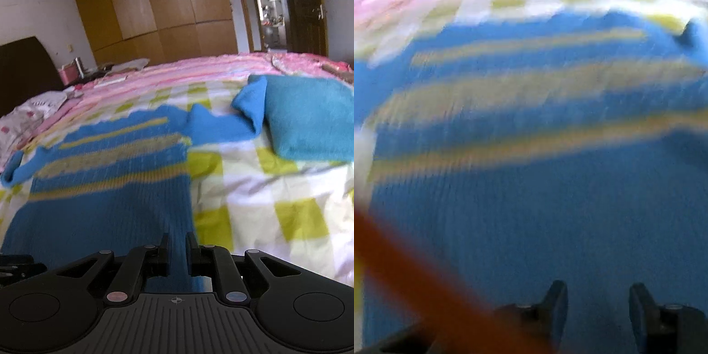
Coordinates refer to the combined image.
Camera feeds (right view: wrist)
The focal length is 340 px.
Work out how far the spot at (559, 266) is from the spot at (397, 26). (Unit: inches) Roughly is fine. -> about 20 inches
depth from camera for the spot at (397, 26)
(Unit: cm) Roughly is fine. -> about 50 centimeters
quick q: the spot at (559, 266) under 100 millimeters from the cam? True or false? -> false
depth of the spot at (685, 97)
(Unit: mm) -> about 284 millimeters
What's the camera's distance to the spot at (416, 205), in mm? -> about 227 millimeters
